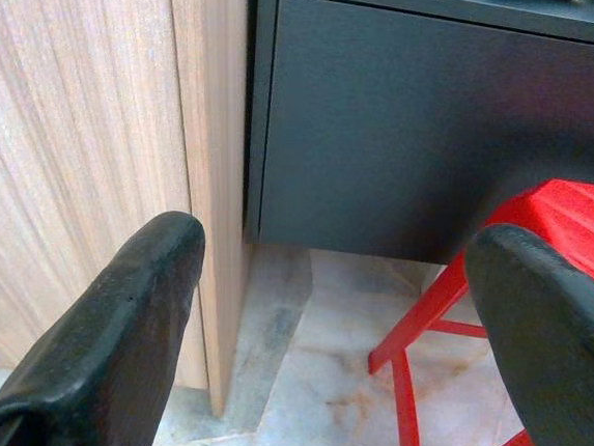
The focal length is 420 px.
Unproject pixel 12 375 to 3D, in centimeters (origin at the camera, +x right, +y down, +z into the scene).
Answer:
(-3.8, 2.1, 5.7)

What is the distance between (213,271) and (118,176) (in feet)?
0.385

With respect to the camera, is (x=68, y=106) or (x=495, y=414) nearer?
(x=68, y=106)

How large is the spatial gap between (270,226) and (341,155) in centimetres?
15.0

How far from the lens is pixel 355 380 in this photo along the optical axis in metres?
0.692

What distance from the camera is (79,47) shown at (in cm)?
23.5

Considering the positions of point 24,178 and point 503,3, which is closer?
point 24,178

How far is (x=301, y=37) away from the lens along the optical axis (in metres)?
0.386

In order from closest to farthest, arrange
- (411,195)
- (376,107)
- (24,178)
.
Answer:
(24,178) → (376,107) → (411,195)

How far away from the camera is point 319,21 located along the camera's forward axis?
37.4cm

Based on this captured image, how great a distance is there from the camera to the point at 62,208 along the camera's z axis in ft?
1.073

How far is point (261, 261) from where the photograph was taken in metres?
0.842

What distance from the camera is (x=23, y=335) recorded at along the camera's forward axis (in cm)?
48.2

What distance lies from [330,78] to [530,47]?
183mm

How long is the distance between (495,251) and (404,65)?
13.81 inches

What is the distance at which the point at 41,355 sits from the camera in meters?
0.058

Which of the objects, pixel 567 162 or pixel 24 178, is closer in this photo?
pixel 24 178

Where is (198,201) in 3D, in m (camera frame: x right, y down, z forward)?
(-0.071, -0.016, 0.311)

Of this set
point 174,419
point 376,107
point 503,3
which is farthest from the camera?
point 174,419

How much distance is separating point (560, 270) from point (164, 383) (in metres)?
0.076

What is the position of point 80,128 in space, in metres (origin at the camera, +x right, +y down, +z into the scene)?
(-0.138, -0.061, 0.272)

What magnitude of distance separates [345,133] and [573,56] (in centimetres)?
22.2

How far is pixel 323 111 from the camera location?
17.26 inches
